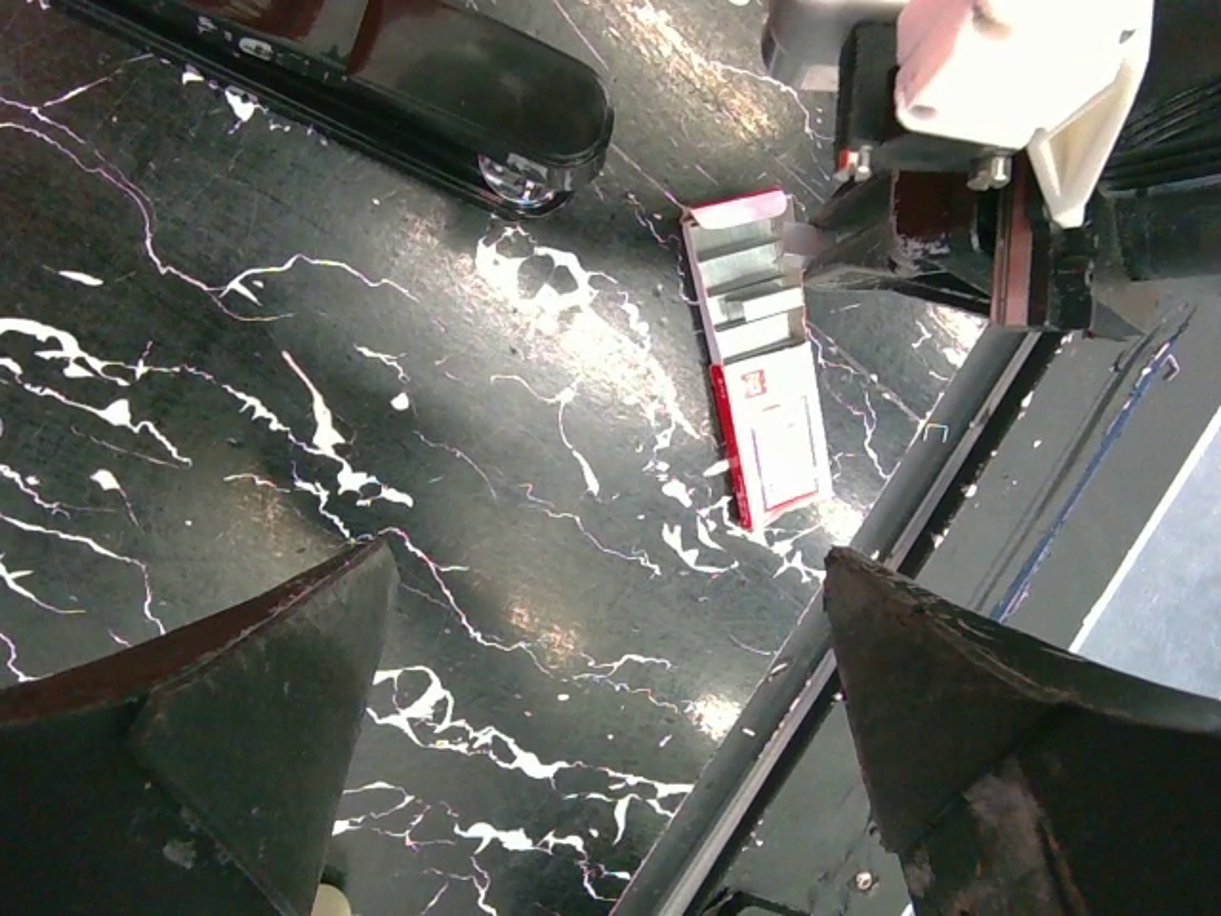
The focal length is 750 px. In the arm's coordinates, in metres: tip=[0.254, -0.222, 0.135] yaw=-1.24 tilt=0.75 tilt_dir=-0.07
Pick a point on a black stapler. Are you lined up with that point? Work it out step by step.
Black stapler: at (439, 96)
Where the gripper would land if it went straight down: (484, 457)
Gap right in the image ≈ -0.022 m
Gap up in the image ≈ 0.101 m
Image right, in the arm's axes = (cos(yaw), sin(yaw)) = (cos(-1.24), sin(-1.24)) = (0.325, -0.946)
Image up, in the arm's axes = (-sin(yaw), cos(yaw)) = (0.946, 0.325)
Move = gap right * image right + gap up * image up = -0.022 * (0.325, -0.946) + 0.101 * (0.946, 0.325) = (0.088, 0.054) m
Goal = tip + move = (0.254, -0.222) + (0.088, 0.054) = (0.342, -0.168) m
Distance to move = sqrt(0.088^2 + 0.054^2) = 0.103 m
Lined up (within 0.02 m)? 0.103 >= 0.02, so no
